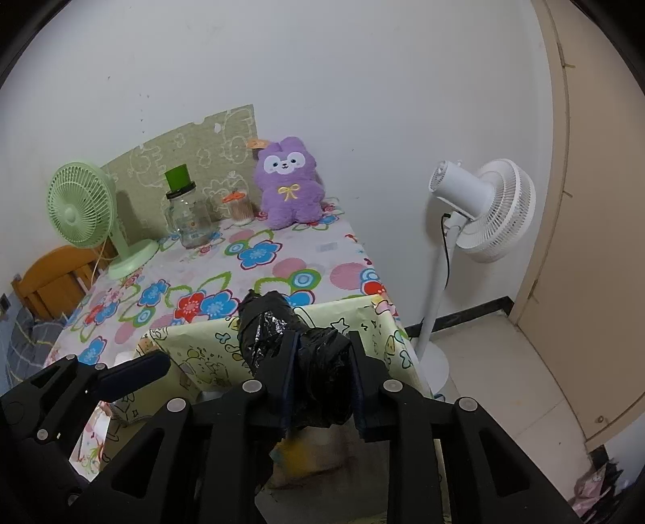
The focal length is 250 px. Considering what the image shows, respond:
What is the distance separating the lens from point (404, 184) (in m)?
0.639

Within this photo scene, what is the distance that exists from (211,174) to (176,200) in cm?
14.8

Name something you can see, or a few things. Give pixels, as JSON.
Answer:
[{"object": "beige door", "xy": [596, 241]}]

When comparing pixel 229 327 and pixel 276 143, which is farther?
pixel 276 143

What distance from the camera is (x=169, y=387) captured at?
16.6cm

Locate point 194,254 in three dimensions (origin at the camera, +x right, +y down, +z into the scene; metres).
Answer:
(-0.269, -0.047, 0.484)

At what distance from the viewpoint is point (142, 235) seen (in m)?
0.604

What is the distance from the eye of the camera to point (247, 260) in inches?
16.75

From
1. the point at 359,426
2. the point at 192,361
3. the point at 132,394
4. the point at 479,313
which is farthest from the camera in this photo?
the point at 479,313

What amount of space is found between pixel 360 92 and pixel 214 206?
47.9cm

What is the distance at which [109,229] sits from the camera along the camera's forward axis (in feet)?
1.312

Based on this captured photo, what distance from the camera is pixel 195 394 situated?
0.195m

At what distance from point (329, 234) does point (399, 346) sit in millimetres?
350

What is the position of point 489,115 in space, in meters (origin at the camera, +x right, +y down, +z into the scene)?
(0.521, -0.498, 0.511)

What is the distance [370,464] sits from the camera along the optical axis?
0.467ft

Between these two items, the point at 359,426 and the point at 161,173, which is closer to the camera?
the point at 359,426

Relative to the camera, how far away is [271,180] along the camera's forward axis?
0.485 m
